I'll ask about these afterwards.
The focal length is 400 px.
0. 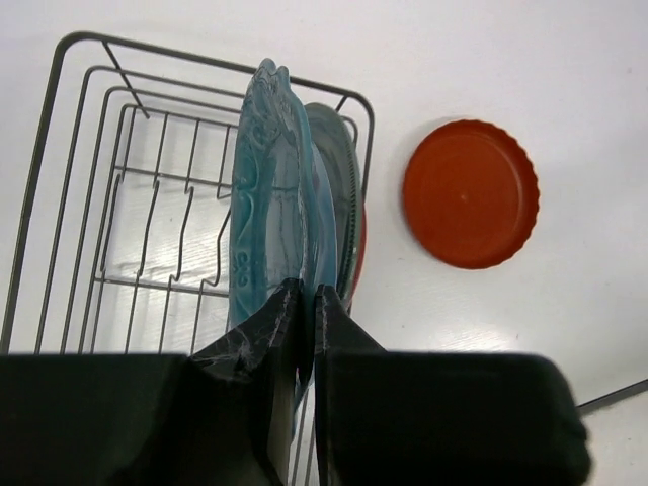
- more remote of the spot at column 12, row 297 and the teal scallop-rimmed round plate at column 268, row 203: the spot at column 12, row 297
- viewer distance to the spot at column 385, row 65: 455 mm
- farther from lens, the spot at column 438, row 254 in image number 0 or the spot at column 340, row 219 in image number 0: the spot at column 438, row 254 in image number 0
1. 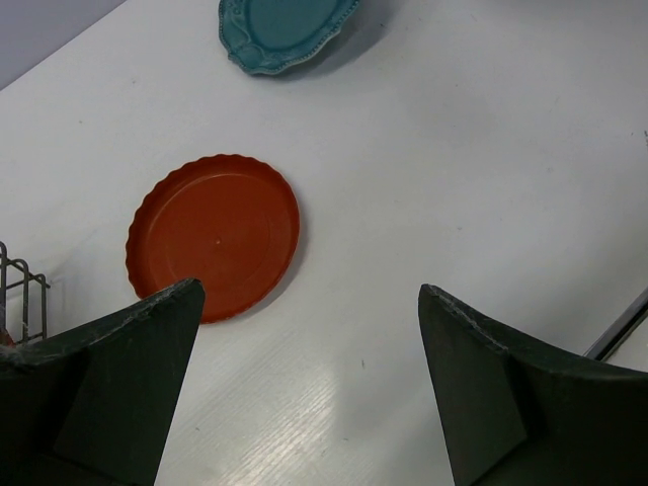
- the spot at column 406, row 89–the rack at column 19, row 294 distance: 454 mm
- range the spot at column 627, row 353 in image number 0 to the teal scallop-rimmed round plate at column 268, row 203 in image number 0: 562 mm
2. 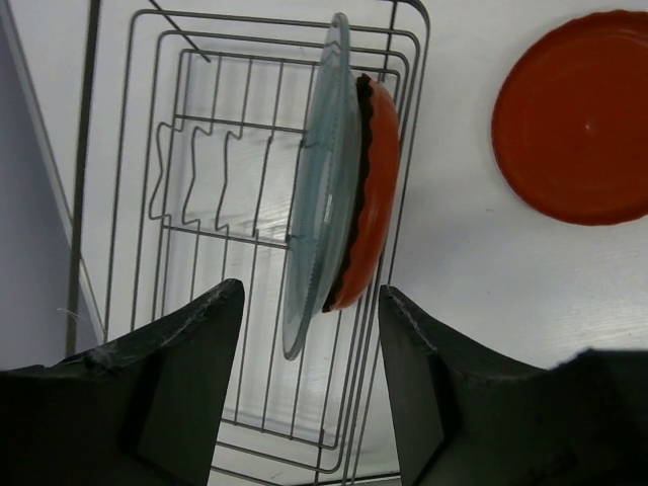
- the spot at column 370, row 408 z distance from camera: 404 mm
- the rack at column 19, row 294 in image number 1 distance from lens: 404 mm
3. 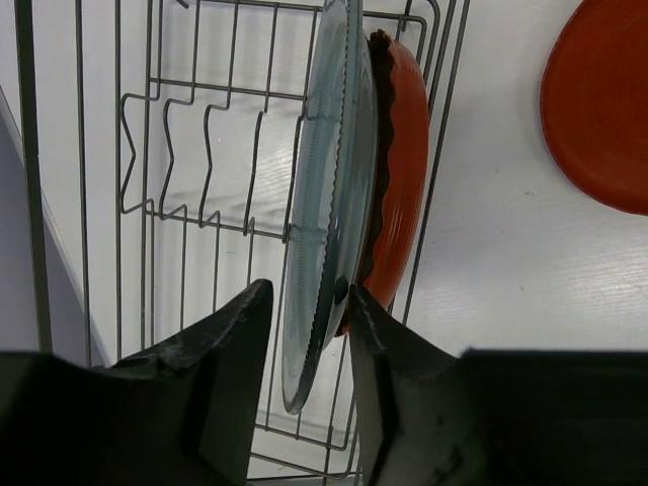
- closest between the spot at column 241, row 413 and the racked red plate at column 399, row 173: the spot at column 241, row 413
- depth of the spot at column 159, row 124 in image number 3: 344 mm
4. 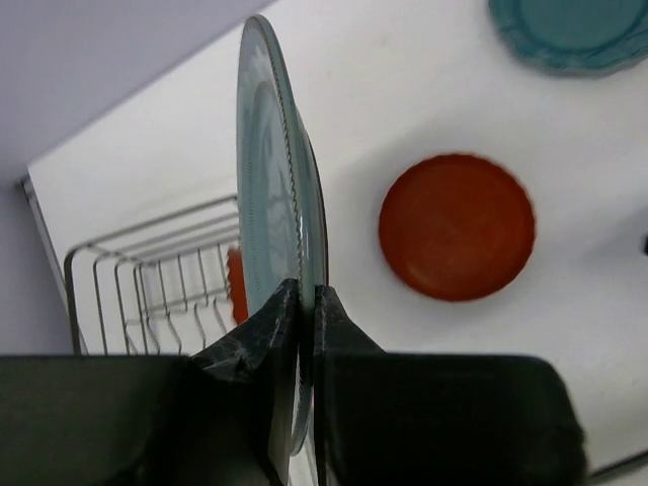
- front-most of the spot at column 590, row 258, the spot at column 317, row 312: the spot at column 317, row 312
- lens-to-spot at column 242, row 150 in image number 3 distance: 336 mm
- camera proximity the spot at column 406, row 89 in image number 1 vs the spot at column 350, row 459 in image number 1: the spot at column 350, row 459 in image number 1
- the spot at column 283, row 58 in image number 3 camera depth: 312 mm
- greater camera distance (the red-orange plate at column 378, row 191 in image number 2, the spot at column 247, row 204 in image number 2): the spot at column 247, row 204 in image number 2
